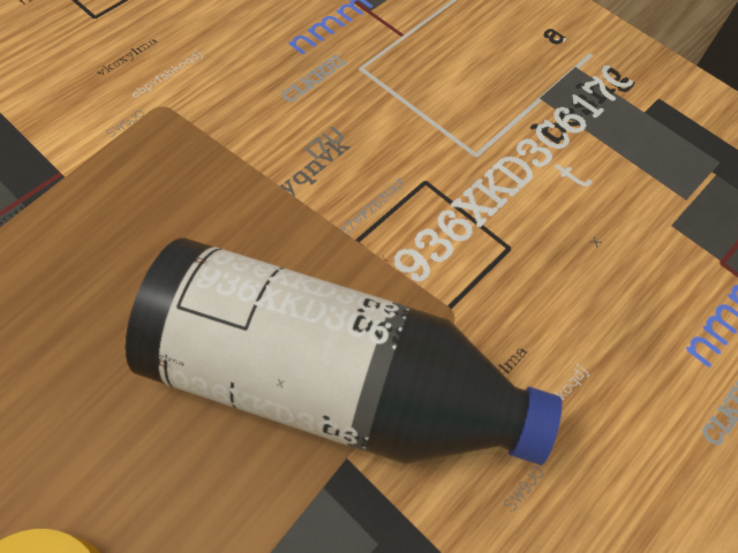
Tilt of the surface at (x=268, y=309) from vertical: 88°
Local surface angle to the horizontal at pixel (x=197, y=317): 20°
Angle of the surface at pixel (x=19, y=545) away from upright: 90°
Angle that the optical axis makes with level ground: 62°
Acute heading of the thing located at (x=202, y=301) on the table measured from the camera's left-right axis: 18°
